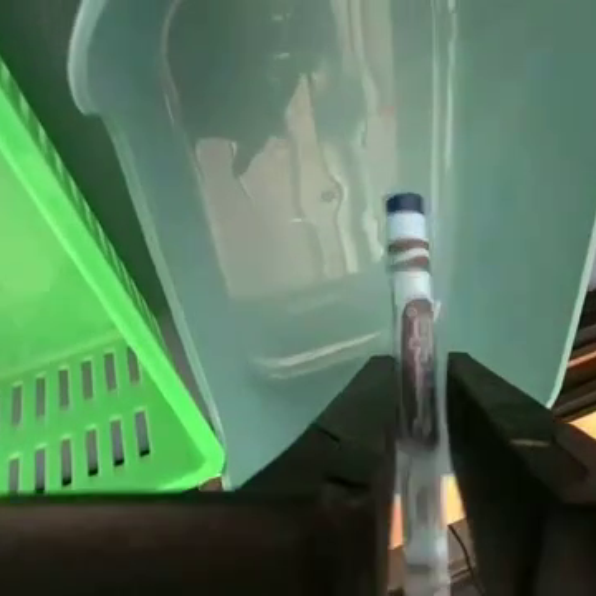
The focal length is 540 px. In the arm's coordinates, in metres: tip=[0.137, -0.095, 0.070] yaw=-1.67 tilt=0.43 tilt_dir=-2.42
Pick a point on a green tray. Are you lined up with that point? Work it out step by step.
Green tray: at (12, 391)
Where the gripper would land: (319, 212)
Gap right in the image: about -0.100 m
Gap up in the image: about -0.040 m
Image right, in the arm's axes = (cos(yaw), sin(yaw)) = (cos(-1.67), sin(-1.67)) = (-0.099, -0.995)
Image up, in the arm's axes = (-sin(yaw), cos(yaw)) = (0.995, -0.099)
Move = gap right * image right + gap up * image up = -0.100 * (-0.099, -0.995) + (-0.040) * (0.995, -0.099) = (-0.030, 0.103) m
Goal = tip + move = (0.137, -0.095) + (-0.030, 0.103) = (0.107, 0.008) m
Distance to move = sqrt((-0.030)^2 + 0.103^2) = 0.107 m
Lined up (within 0.02 m)? 0.107 >= 0.02, so no
